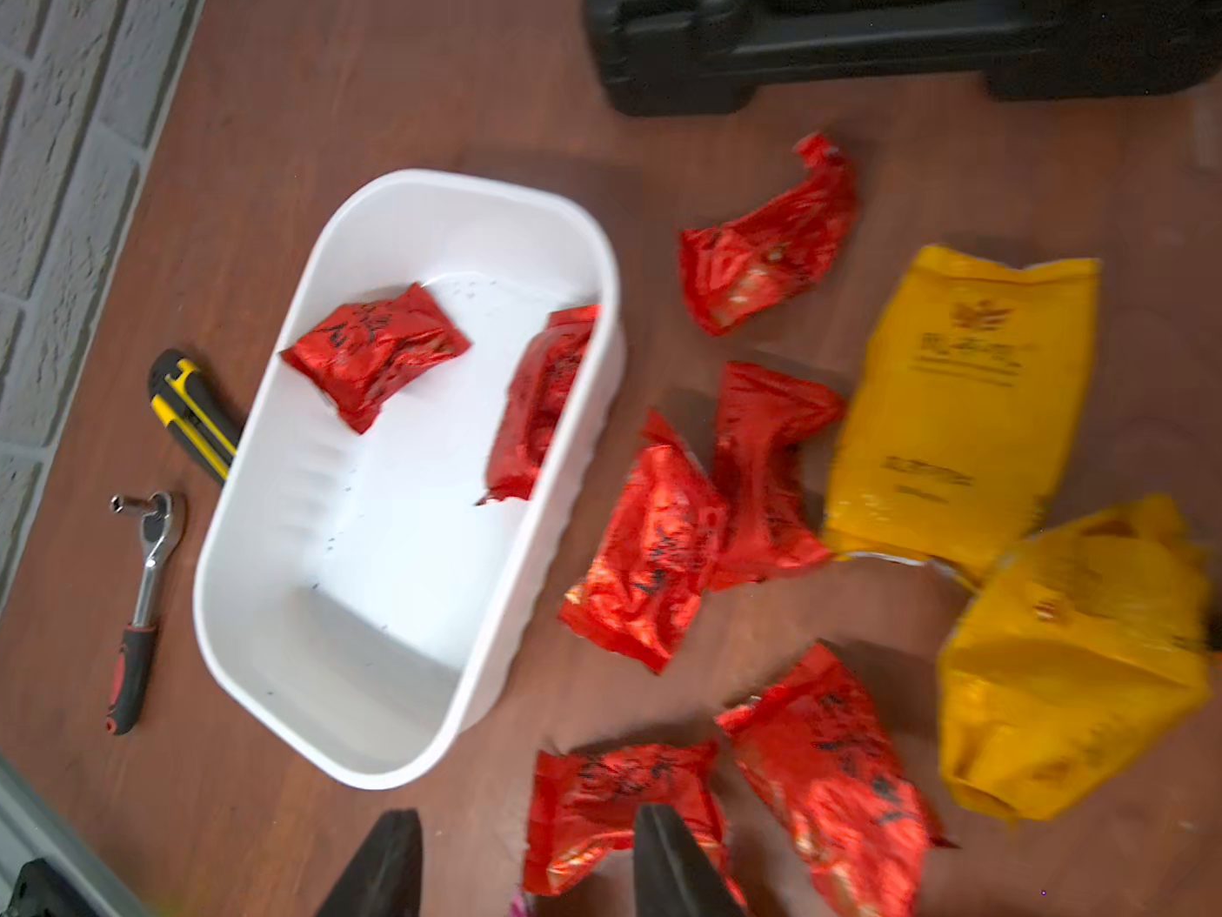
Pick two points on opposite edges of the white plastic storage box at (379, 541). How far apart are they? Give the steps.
True span: about 24.2 cm
Edge pixels: (300, 752), (515, 186)
Span in the image = sqrt((515 - 300)^2 + (752 - 186)^2) = 605 px
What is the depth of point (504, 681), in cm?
29.1
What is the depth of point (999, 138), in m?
0.238
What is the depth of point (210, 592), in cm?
29.3
